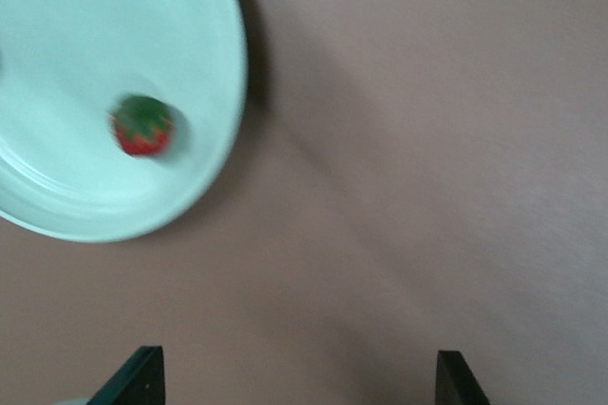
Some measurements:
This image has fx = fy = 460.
Question: How much more forward travel do the fingers need to be level with the plate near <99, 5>? Give it in mm.
Answer: 93

Question: What's the along-axis gap between the gripper tips and the small red strawberry near <141, 118>? Give it in mm.
Answer: 79

Question: left/right distance from the fingertips to the small red strawberry near <141, 118>
Give it in mm. Positive means left.
Answer: +85

Question: How far do the fingertips need to slide left or right to match up with the plate? Give it in mm. Positive means left.
Answer: +112

Question: in my own camera frame should I move up or down so I'm pointing straight at the plate
Answer: up

